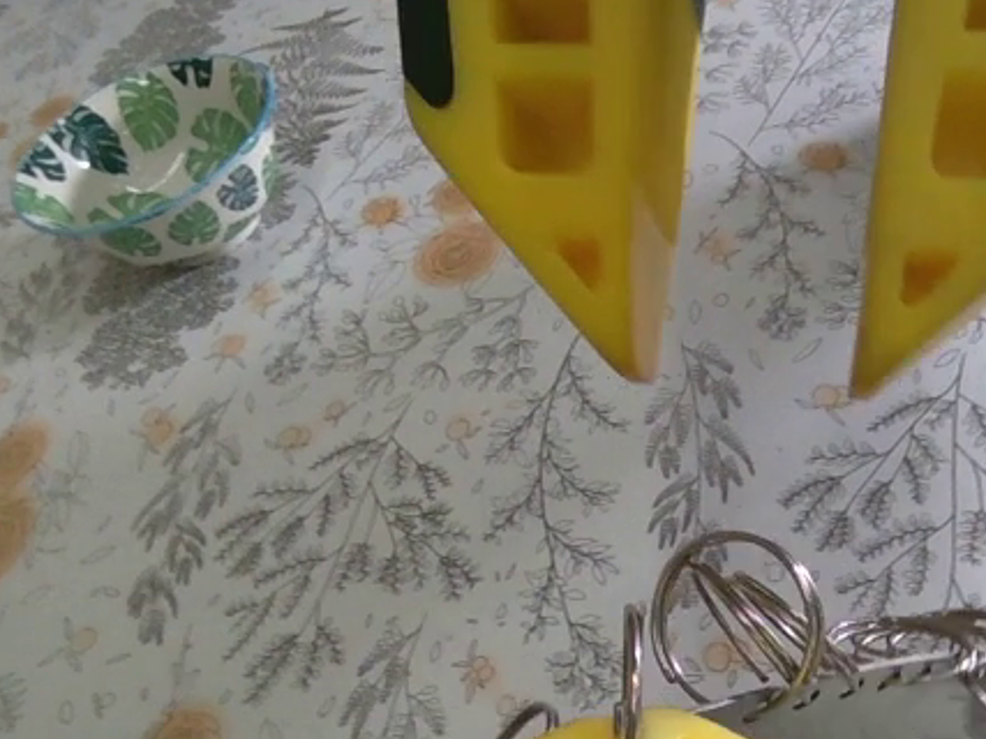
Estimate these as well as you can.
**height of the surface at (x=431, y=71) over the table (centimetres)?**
It's 20.2 cm up.

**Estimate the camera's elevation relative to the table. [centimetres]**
The camera is at 25.2 cm.

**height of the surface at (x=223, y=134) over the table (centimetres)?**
It's 2.3 cm up.

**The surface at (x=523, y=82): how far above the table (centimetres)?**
Its height is 20.0 cm.

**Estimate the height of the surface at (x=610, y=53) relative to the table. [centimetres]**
It's 20.1 cm up.

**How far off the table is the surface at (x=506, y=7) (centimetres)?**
It's 20.5 cm up.

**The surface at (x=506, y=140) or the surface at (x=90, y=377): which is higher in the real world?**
The surface at (x=506, y=140) is higher.

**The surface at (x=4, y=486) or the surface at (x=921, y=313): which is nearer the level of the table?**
The surface at (x=4, y=486) is lower.

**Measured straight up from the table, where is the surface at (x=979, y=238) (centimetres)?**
It's 18.6 cm up.

